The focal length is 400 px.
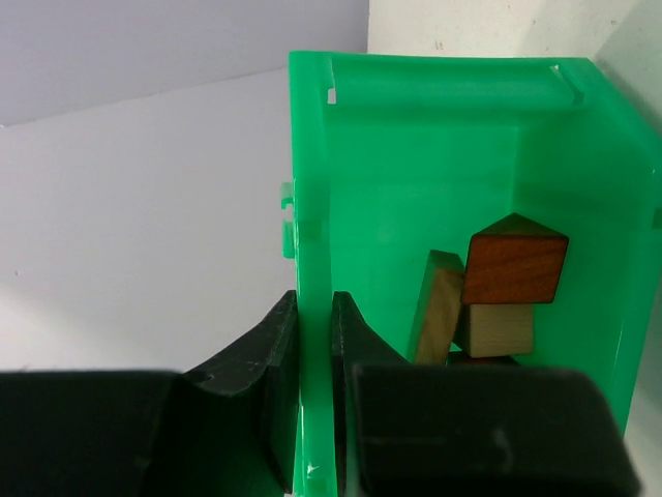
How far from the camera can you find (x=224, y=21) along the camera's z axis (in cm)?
61.6

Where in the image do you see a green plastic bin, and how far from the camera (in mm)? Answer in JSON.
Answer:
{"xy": [414, 177], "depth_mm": 209}

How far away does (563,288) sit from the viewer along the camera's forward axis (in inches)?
7.11

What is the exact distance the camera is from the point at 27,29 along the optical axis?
575 mm

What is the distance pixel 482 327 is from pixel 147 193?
652mm

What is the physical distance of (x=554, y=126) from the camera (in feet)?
0.595

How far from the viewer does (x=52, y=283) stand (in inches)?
26.90

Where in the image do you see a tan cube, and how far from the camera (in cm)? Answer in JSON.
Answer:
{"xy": [497, 329], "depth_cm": 19.5}

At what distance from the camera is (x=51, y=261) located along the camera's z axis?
2.249ft

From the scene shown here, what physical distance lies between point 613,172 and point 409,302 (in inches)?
4.47

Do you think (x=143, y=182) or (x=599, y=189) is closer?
(x=599, y=189)

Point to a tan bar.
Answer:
(440, 308)

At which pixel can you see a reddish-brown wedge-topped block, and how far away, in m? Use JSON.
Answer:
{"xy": [514, 264], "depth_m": 0.181}

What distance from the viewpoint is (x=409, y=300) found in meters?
0.224

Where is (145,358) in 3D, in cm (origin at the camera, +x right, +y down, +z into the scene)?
(-32.4, 18.0, 67.3)

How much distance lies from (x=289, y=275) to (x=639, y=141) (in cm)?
57.8

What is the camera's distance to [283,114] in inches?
27.67

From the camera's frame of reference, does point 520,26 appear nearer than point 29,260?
Yes

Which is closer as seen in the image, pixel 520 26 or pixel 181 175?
pixel 520 26

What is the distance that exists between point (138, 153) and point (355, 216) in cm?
61.9

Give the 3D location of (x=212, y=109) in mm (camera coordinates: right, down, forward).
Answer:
(-219, -249, 701)
